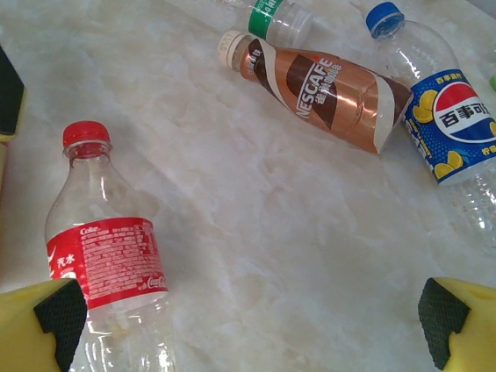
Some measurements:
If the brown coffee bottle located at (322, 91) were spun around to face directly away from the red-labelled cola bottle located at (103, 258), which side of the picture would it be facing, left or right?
right
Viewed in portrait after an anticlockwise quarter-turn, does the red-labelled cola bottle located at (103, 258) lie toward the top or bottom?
bottom
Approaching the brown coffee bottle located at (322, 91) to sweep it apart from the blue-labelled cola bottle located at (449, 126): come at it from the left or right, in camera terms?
right
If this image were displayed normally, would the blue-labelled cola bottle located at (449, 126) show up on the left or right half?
right
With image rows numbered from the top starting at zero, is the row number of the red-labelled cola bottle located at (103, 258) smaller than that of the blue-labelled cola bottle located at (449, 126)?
no
